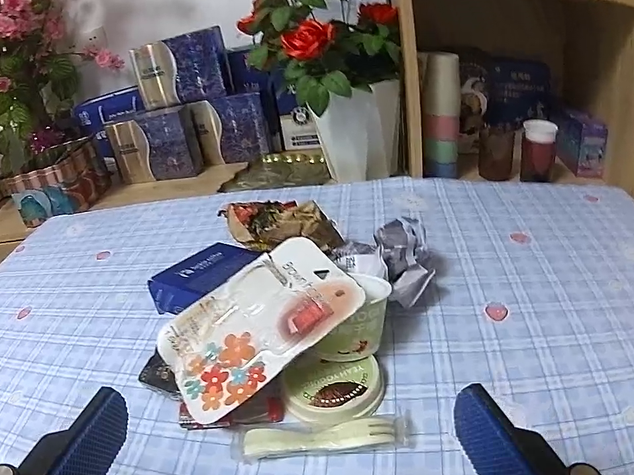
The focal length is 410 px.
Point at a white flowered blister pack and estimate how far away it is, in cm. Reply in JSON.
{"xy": [259, 330], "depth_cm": 32.2}
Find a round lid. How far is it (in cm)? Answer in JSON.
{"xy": [335, 387], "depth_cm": 31.9}
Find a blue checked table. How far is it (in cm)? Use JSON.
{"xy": [557, 317], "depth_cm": 35.7}
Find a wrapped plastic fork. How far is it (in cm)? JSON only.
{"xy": [325, 436], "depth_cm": 28.6}
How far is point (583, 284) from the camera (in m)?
0.387
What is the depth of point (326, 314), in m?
0.307
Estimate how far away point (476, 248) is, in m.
0.474
